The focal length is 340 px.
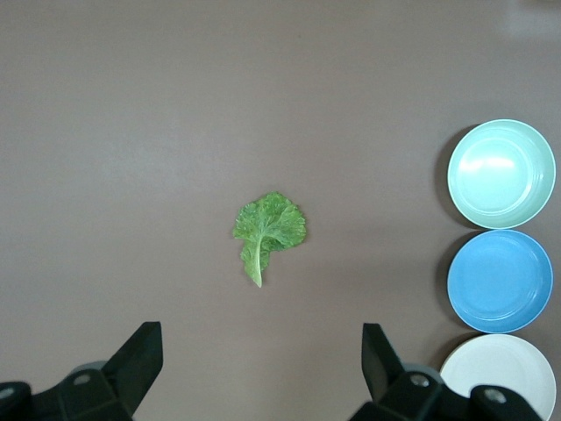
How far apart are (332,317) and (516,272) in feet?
1.186

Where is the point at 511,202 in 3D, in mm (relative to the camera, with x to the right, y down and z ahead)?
(426, -23, 629)

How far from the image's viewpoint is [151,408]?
26.05 inches

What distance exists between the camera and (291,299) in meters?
0.650

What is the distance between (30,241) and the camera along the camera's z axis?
63.3cm

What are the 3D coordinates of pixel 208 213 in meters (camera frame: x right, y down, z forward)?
(-0.140, -0.001, 0.635)

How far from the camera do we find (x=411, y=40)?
617mm

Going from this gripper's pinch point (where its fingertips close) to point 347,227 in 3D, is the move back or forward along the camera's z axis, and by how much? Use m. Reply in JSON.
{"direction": "forward", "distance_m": 0.477}

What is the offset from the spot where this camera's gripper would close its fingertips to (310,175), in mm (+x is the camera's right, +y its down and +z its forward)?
(61, -134, 469)

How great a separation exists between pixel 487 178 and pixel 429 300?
253 mm

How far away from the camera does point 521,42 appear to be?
24.41 inches

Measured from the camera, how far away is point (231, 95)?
2.032 ft

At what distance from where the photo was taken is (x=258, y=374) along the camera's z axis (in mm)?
660

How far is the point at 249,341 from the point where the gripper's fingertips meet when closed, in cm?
52.7

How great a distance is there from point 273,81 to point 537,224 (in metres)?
0.567

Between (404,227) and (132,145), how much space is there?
0.529 metres

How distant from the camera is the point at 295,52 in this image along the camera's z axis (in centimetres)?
61.6

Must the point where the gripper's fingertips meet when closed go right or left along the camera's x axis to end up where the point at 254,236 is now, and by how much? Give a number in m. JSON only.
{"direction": "left", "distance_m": 0.042}

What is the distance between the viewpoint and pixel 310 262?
645 mm

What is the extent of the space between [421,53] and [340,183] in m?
0.281

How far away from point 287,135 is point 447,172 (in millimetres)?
309

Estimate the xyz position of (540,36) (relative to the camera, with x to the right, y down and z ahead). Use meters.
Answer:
(0.471, -0.326, 0.620)
